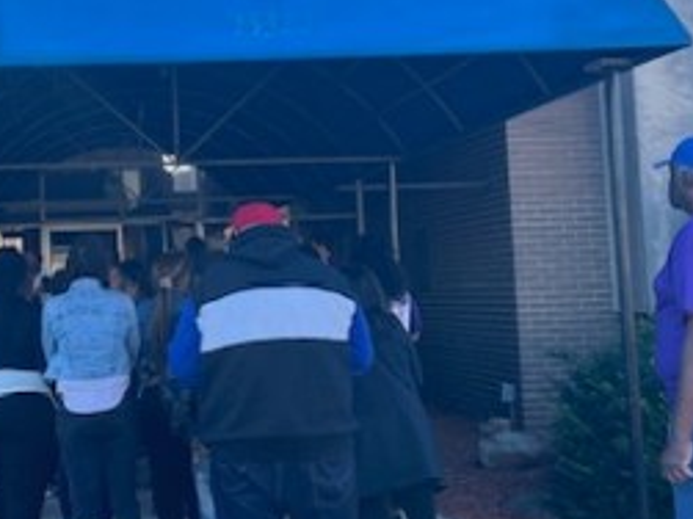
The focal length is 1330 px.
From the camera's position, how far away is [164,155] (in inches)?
460

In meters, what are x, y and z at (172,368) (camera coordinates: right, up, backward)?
(-0.66, -0.42, -5.09)

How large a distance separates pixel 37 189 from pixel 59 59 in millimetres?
8535

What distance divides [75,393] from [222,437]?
1857 millimetres

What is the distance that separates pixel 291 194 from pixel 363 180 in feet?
2.44

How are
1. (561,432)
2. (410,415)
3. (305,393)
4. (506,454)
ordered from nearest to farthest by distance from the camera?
(305,393), (410,415), (561,432), (506,454)

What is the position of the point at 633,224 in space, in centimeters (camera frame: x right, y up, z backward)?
(231, 29, -1132)

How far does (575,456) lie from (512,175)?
3.41 m

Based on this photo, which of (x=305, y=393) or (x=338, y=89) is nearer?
(x=305, y=393)

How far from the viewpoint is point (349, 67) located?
897cm

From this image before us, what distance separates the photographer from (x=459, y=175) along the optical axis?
12.9 m

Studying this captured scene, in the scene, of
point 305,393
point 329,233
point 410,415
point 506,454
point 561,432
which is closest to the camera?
point 305,393

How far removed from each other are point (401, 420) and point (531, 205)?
19.0ft

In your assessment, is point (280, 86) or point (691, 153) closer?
point (691, 153)

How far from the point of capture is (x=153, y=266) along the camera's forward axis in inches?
317

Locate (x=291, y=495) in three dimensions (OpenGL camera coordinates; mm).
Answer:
(-202, -838, -4828)

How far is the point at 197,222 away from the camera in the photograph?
40.5 feet

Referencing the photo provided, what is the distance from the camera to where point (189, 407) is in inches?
226

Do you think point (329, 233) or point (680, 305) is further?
point (329, 233)

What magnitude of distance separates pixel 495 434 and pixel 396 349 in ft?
17.2

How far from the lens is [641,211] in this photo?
11.3 metres

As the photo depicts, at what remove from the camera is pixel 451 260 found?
42.9 ft

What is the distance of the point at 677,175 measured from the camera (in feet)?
16.8
